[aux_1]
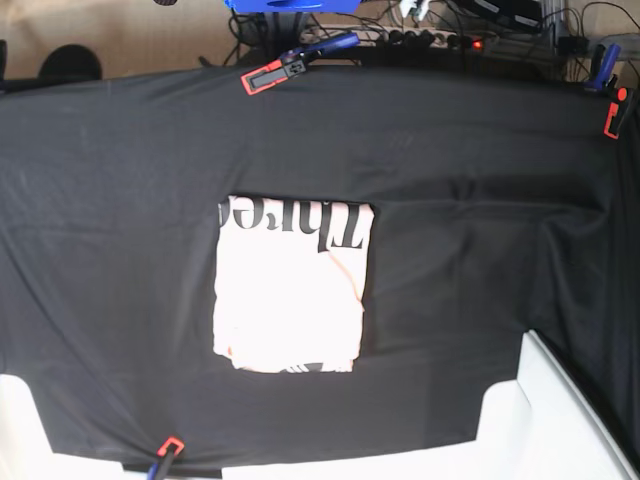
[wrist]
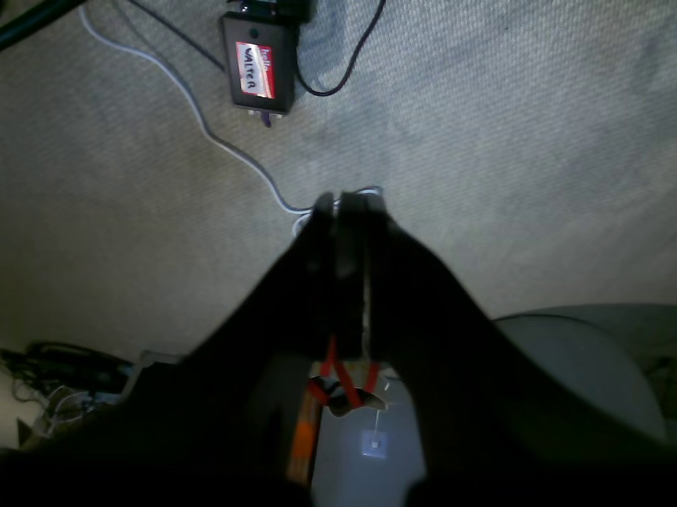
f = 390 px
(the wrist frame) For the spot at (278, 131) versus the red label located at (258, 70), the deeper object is the spot at (278, 131).
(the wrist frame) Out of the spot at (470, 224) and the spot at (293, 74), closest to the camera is the spot at (293, 74).
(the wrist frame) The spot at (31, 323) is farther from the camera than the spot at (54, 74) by sixty-six centimetres.
